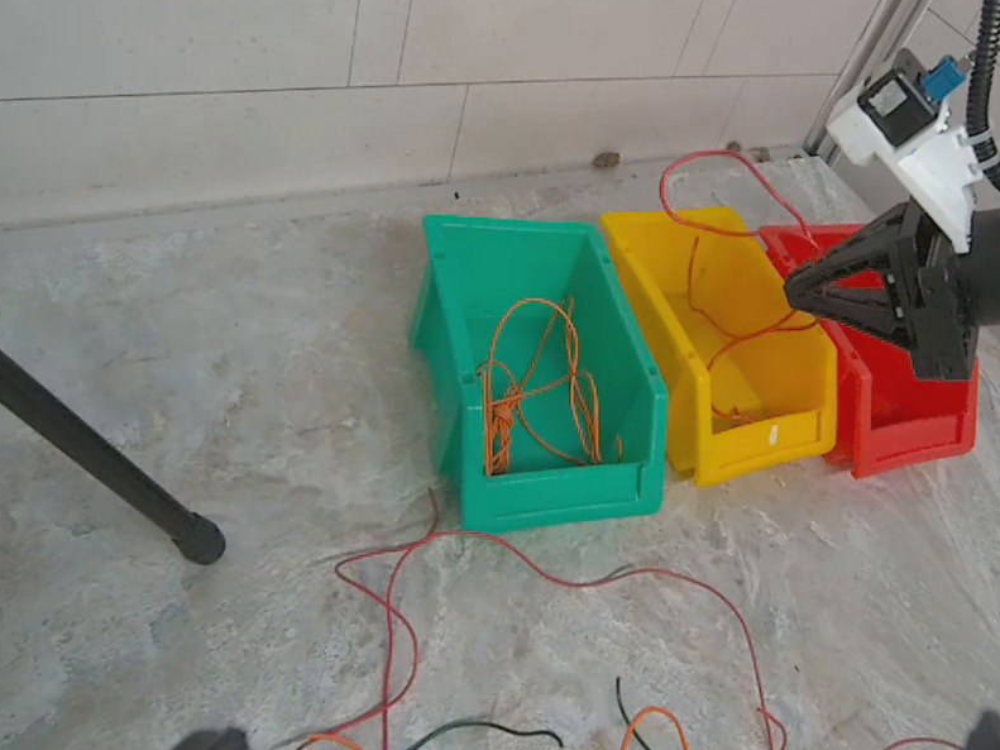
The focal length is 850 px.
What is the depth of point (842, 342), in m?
0.568
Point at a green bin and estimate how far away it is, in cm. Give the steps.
Position in the image: (492, 261)
Edge pixels: (520, 222), (559, 523)
Size in pixels = sqrt((559 - 520)^2 + (523 - 222)^2) = 304 px
Real size: about 18.3 cm
Distance = focal length * real size / size in pixels = 850 * 18.3 / 304 = 51.2 cm
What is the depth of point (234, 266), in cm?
53.8
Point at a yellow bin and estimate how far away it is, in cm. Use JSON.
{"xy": [745, 392], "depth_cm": 61.4}
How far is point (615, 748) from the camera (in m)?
0.417
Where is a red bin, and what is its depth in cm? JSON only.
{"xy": [922, 414], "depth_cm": 64.1}
